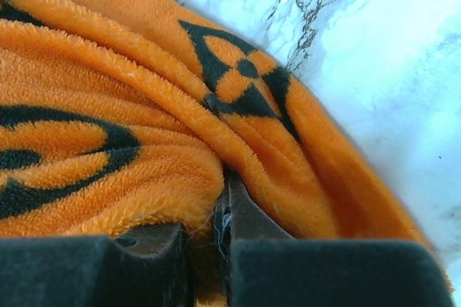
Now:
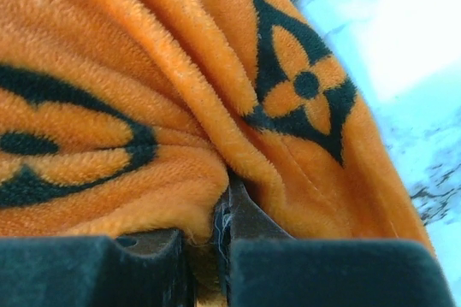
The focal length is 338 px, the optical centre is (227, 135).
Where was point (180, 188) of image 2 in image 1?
moved
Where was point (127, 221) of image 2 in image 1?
moved
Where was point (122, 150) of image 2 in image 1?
moved
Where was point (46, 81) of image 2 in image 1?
moved
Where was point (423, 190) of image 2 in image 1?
hidden
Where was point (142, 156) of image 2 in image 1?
moved
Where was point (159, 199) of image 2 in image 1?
moved
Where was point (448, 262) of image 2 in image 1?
out of view
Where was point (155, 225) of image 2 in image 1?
on the gripper
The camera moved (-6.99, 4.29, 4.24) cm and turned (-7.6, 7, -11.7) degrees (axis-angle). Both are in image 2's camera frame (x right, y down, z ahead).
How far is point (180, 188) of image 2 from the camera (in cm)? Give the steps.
In image 1: it moved, so can't triangulate
Depth by eye ≈ 10.9 cm
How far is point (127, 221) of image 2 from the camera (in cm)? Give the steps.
In image 1: it moved, so can't triangulate
Depth by eye ≈ 8.8 cm
